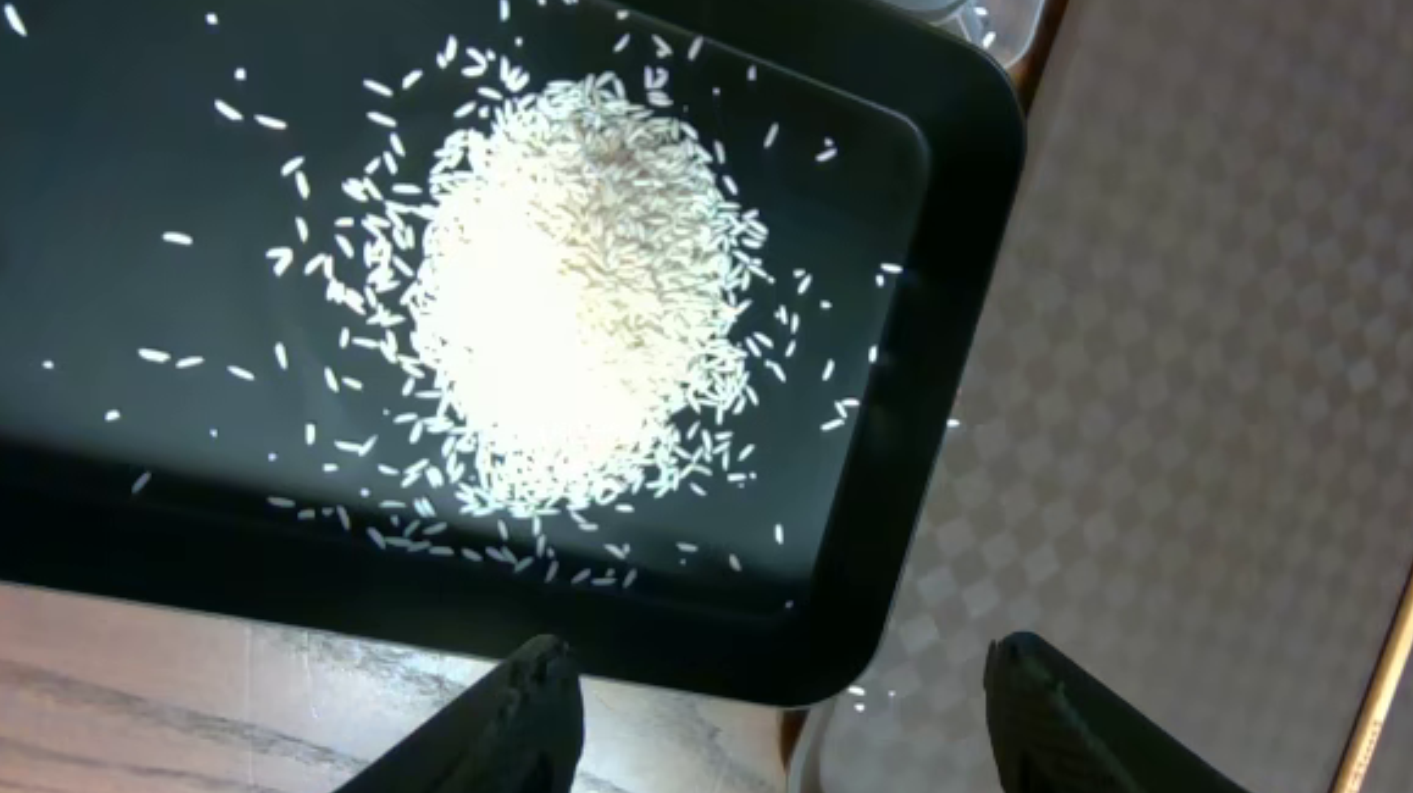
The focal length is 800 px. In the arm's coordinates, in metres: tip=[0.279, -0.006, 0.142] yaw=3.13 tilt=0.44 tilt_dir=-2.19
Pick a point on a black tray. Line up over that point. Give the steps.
Black tray: pixel (123, 167)
Spot straight below the gripper: (643, 460)
Gap right in the picture ≈ -0.131 m
Gap up in the picture ≈ 0.079 m
Picture right, in the arm's axes = (cos(yaw), sin(yaw)) = (cos(3.13), sin(3.13)) = (-1.000, 0.012)
Picture up, in the arm's axes = (-sin(yaw), cos(yaw)) = (-0.012, -1.000)
Move = gap right × picture right + gap up × picture up = -0.131 × (-1.000, 0.012) + 0.079 × (-0.012, -1.000) = (0.130, -0.081) m
New position = tip + move = (0.279, -0.006) + (0.130, -0.081) = (0.409, -0.087) m
Distance to move = √(0.130² + (-0.081)²) = 0.153 m
Lined up already (within 0.02 m)? 0.153 ≥ 0.02, so no
